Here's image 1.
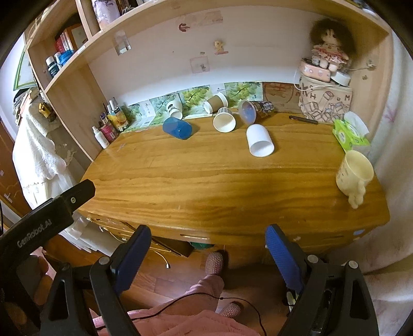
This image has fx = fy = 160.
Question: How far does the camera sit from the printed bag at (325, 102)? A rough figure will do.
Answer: 39 cm

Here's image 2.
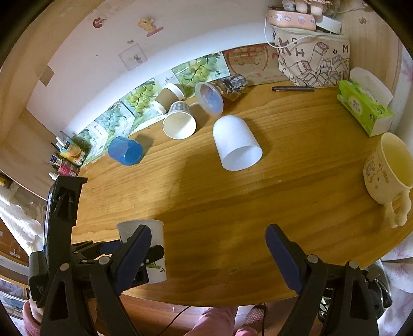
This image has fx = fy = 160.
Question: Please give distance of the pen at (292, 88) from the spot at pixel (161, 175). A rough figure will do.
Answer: 38 cm

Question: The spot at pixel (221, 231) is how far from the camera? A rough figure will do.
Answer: 23 cm

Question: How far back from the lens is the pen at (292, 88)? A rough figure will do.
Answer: 30 cm

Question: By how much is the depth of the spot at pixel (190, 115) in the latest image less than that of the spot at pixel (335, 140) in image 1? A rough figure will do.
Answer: 9 cm

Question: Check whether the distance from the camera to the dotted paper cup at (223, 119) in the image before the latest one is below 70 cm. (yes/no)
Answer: Yes

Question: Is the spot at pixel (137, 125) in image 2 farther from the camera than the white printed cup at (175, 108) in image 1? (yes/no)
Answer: No

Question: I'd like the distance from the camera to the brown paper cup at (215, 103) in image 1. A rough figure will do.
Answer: 57 cm

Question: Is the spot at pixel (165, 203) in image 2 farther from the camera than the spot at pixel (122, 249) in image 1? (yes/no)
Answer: Yes

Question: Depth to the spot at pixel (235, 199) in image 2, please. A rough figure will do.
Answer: 25 cm

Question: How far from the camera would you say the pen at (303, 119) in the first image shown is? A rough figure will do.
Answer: 47 cm

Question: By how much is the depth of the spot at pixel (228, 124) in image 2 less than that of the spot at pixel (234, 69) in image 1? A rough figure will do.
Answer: 25 cm

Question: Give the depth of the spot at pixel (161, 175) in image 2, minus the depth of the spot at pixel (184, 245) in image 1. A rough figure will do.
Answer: -60 cm

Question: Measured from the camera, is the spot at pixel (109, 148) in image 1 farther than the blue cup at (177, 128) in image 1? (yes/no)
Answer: Yes

